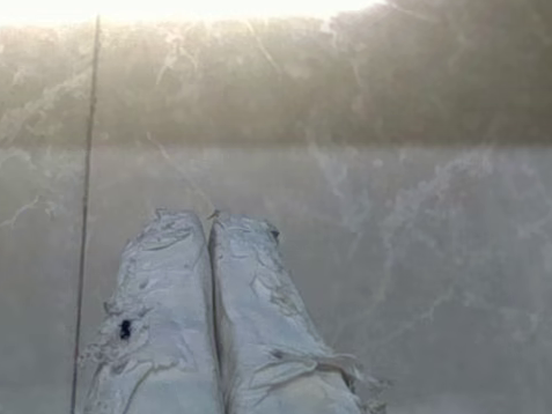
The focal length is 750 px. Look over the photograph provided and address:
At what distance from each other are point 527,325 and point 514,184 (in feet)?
0.529

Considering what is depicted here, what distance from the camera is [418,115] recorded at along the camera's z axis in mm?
904

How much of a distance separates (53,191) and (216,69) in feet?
0.785

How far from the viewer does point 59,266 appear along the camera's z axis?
77.6cm

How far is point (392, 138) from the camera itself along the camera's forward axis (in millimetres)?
888

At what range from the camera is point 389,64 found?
3.036 ft

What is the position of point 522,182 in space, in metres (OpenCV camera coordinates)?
(0.263, -0.024, 0.884)

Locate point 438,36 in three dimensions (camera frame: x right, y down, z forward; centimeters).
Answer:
(18.3, -19.7, 95.0)

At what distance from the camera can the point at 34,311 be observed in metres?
0.754

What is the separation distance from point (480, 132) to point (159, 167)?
1.192ft

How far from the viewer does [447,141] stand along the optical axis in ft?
2.939

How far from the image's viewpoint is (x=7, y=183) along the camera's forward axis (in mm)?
809

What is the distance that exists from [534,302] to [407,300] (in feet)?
0.420

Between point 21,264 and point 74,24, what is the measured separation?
1.013 ft

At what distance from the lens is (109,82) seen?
2.867 feet

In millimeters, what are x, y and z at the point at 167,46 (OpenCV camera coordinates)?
(-131, -188, 902)

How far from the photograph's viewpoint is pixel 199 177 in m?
0.838

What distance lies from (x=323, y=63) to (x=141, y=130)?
0.745 ft
